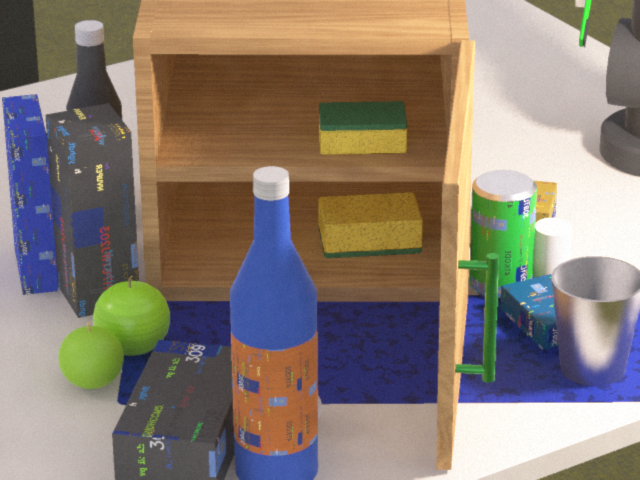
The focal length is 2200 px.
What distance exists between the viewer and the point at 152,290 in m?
2.168

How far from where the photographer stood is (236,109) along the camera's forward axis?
7.617 feet

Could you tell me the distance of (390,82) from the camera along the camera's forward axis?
2.379m

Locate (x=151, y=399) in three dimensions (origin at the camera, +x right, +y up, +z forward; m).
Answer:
(-0.153, -0.145, 2.002)

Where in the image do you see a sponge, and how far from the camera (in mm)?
[362,128], 2210 mm

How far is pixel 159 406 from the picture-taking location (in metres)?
1.992

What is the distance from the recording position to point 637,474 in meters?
3.305

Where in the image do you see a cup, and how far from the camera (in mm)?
(595, 317), 2080 mm

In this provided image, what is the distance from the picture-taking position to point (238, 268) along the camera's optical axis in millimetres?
2305

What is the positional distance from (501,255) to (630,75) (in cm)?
35.2

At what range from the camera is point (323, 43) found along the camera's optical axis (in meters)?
2.138

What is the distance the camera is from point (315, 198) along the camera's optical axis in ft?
8.016

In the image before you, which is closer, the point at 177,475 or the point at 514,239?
the point at 177,475

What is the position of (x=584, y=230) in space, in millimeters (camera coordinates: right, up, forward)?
(290, 10, 2410)

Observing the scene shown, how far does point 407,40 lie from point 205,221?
378 millimetres

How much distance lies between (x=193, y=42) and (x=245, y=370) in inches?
14.87

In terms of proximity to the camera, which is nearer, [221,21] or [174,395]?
[174,395]

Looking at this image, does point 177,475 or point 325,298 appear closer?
point 177,475

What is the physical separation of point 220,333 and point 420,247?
24.8 centimetres
